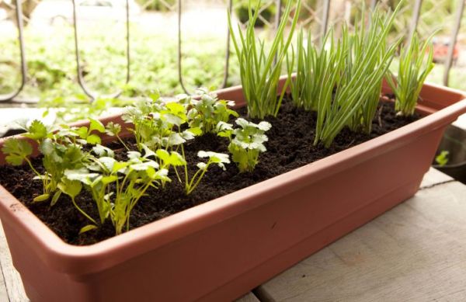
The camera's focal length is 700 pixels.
From end to end, how long is the green leafy seedling located at (x=248, y=144)?
A) 66 mm
B) 120 mm
Answer:
A) 66 mm
I'm curious how wide the young plant sprout located at (x=123, y=183) is.
A) 55 mm
B) 35 mm
C) 22 mm
D) 87 mm
Answer:
D) 87 mm
Which one's nearer, the chive plant located at (x=412, y=74) or the green leafy seedling located at (x=248, y=144)?
A) the chive plant
B) the green leafy seedling
Answer:
B) the green leafy seedling
